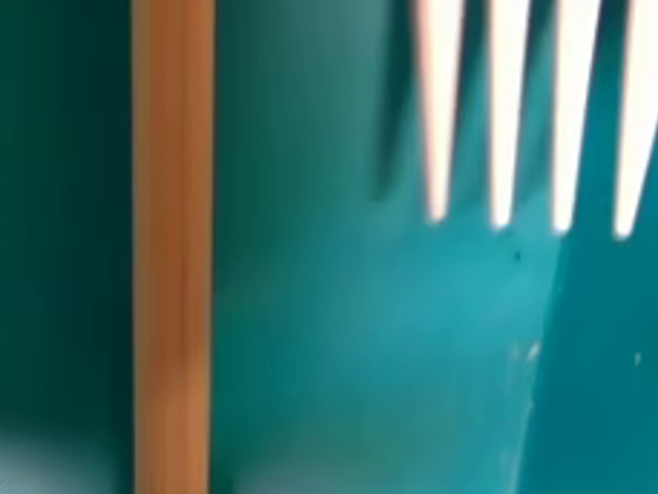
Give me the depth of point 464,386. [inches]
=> 4.0
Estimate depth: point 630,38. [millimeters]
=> 89
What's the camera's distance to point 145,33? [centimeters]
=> 8.3
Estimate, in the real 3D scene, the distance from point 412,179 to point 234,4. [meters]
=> 0.024
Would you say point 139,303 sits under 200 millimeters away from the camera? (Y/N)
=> Y
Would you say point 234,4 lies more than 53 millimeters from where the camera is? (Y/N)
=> Y
